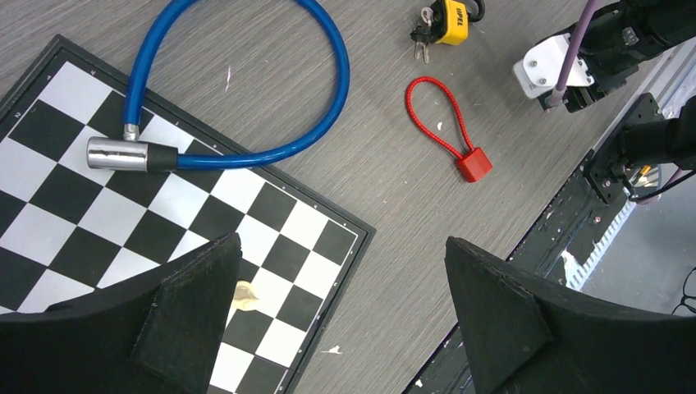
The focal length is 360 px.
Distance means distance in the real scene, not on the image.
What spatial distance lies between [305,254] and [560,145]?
39.9 cm

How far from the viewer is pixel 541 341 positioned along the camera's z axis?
0.249ft

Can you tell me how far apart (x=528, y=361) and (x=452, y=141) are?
0.376 metres

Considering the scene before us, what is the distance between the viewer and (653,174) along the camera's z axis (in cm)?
56.5

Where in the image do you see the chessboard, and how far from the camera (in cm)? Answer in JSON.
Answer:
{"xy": [82, 164], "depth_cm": 27.7}

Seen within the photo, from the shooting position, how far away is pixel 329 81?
0.375 meters

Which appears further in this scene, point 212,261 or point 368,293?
point 368,293

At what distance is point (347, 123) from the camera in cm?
38.2

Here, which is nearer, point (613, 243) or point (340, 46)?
point (340, 46)

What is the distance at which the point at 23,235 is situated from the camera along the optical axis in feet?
0.860

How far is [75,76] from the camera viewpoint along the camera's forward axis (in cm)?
27.6

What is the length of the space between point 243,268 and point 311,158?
127 millimetres

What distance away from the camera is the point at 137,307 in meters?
0.077

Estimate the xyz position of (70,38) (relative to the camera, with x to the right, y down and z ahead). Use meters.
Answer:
(-0.230, -0.132, 0.292)

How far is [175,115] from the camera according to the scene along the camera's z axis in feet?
0.989

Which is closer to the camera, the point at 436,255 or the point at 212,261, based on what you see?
the point at 212,261

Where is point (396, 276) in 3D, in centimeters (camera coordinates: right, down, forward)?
(5.4, 8.8, 40.0)

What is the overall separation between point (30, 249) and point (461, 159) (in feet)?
1.361
